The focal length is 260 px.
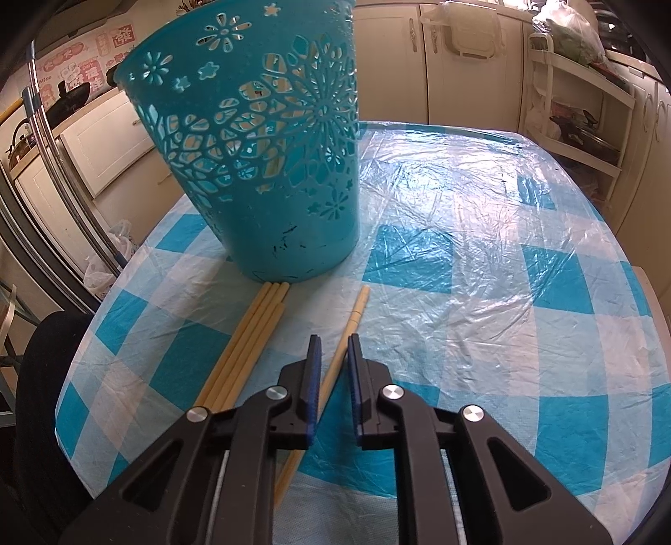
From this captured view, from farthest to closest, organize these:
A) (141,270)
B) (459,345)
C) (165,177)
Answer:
(165,177) > (141,270) > (459,345)

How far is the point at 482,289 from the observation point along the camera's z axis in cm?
14.3

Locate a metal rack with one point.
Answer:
(55, 151)

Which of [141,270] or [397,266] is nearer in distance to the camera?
[397,266]

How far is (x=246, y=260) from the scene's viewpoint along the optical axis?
0.510 feet

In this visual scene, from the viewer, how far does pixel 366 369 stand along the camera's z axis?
9.4cm

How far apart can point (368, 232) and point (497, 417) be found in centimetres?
14.9

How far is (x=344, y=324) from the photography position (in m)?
0.14

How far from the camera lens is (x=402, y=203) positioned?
8.10 inches

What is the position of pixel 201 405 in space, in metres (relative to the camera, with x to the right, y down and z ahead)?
(-0.075, 0.070, 0.120)

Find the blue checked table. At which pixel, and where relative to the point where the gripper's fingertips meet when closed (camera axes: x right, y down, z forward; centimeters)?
[482, 260], offset (10.0, -5.1, 2.7)

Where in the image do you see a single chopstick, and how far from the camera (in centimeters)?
(352, 318), 14.5 centimeters

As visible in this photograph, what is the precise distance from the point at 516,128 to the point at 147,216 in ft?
5.29

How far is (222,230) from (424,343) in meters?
0.13

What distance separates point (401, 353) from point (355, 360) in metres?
0.04

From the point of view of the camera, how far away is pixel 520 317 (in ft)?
0.41

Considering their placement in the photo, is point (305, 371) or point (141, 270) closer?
point (305, 371)

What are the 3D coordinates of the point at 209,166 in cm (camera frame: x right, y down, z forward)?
(-5.7, -5.2, 9.9)

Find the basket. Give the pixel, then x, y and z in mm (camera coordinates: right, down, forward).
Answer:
(268, 159), at (-29, -54, 103)

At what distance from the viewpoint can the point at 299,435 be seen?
0.216ft

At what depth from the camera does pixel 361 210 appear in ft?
0.68

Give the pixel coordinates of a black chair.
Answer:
(45, 377)
